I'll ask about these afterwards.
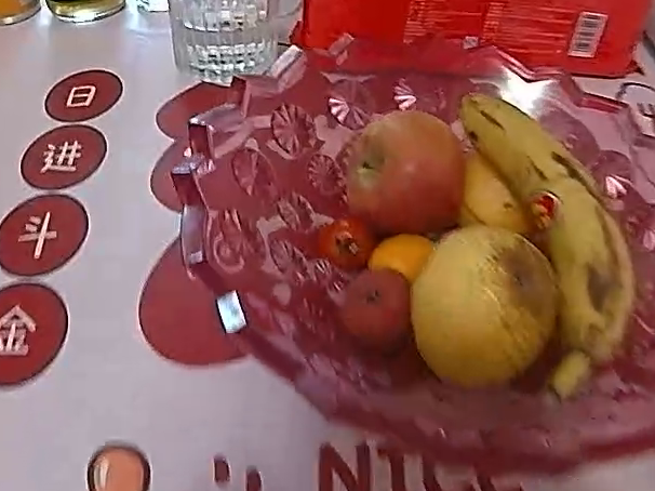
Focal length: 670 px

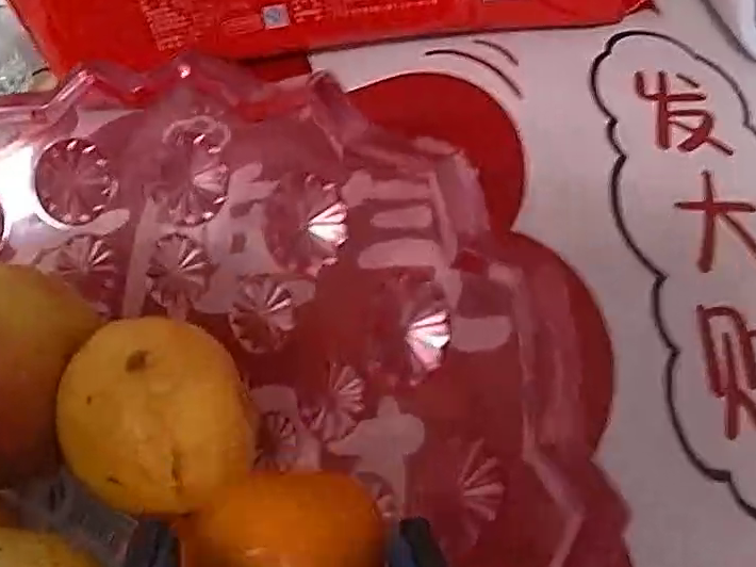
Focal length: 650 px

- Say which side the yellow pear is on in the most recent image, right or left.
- left
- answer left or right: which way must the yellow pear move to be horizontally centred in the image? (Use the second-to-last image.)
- left
